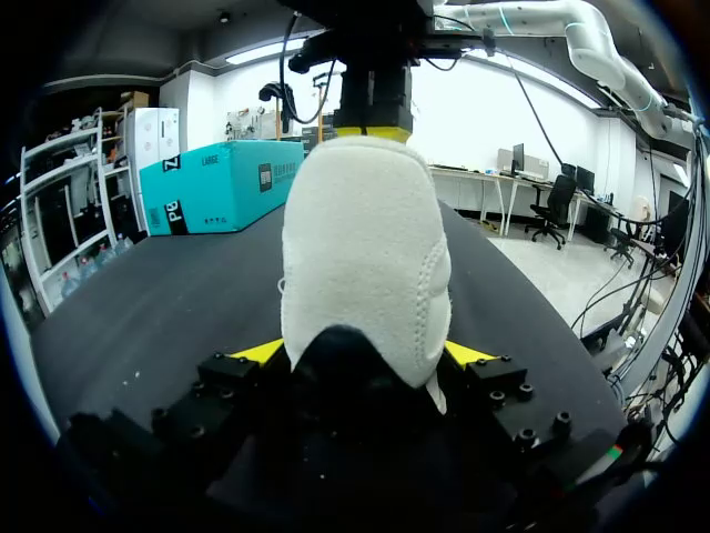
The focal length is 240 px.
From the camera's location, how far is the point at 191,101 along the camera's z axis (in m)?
2.10

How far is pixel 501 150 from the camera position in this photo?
8.594 ft

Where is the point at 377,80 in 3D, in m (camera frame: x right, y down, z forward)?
(0.011, -0.111, 0.112)

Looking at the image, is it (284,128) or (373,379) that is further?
(284,128)

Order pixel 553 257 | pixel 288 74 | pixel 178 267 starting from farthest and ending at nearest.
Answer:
1. pixel 288 74
2. pixel 553 257
3. pixel 178 267

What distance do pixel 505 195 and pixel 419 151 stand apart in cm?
136.8

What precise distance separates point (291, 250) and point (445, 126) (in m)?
3.32

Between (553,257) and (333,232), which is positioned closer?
(333,232)

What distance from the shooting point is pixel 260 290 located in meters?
0.21

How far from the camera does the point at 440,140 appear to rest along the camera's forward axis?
2710mm

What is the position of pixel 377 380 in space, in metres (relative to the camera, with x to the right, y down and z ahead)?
(0.005, 0.038, 0.068)

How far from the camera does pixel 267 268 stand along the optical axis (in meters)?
0.25

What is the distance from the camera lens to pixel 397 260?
69 mm

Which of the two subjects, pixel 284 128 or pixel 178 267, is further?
pixel 284 128

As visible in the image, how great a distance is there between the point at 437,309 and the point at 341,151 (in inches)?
2.44

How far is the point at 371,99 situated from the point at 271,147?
1.350 ft

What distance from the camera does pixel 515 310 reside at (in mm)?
174

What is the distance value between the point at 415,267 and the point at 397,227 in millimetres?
13

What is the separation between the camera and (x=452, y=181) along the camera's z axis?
3022 mm

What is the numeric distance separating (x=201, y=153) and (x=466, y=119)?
330.6cm

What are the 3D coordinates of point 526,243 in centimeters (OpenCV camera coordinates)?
(201.1, -20.8, 231.5)

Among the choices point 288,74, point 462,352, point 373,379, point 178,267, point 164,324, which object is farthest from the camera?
point 288,74

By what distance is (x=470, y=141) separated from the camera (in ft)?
8.71
